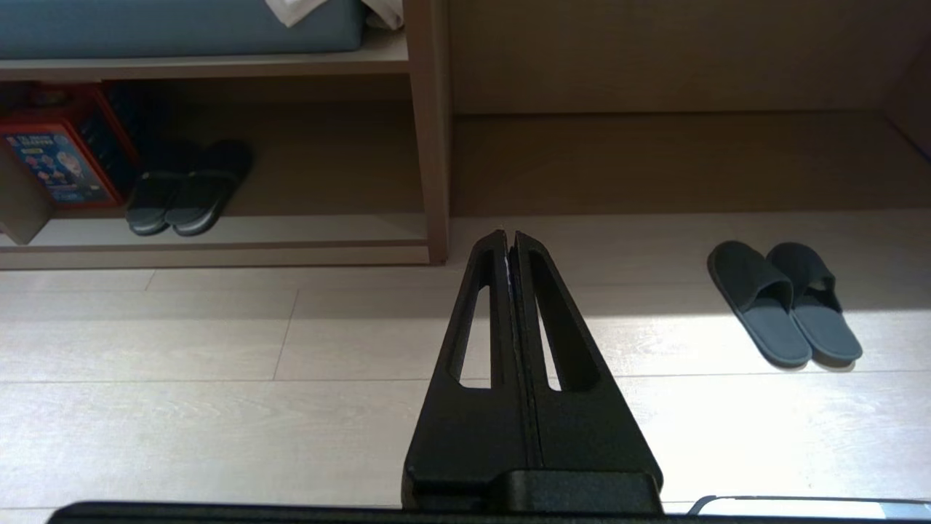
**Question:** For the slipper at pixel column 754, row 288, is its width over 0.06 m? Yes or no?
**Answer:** yes

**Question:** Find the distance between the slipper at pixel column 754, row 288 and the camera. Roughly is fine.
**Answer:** 85 cm

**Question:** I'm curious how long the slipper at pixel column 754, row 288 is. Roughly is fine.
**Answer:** 26 cm

